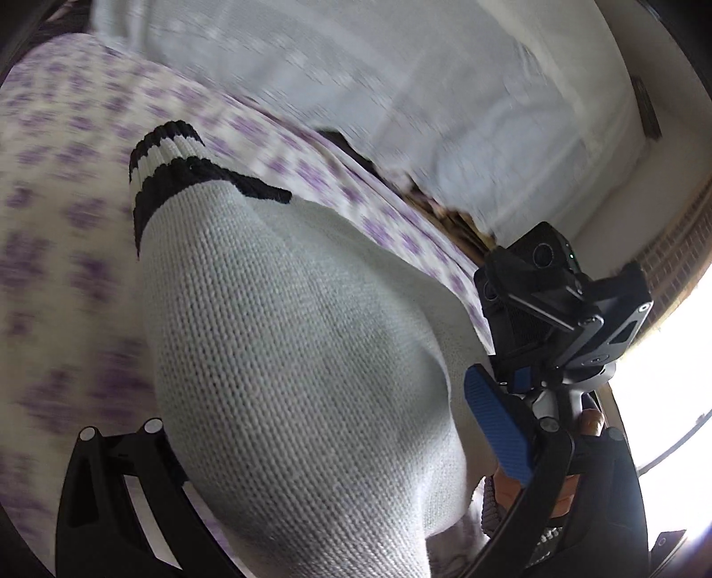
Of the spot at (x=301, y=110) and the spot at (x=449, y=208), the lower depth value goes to the spot at (x=301, y=110).
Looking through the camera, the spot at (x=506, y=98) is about 21 inches away.
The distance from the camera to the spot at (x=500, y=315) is 7 inches.
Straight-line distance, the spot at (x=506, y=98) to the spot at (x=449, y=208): 16 inches.
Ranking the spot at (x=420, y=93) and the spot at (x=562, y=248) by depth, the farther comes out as the spot at (x=420, y=93).
